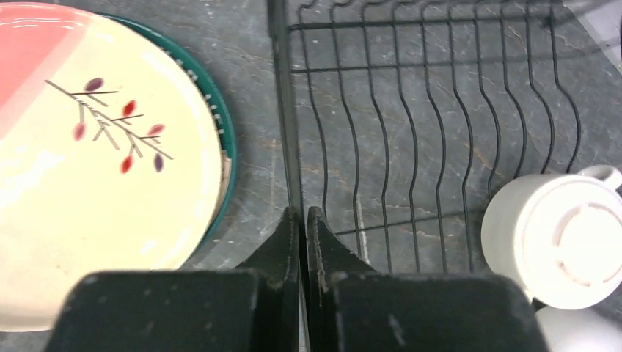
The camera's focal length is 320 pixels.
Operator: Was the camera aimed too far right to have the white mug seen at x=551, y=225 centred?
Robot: no
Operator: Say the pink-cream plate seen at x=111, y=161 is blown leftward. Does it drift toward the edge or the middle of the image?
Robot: the edge
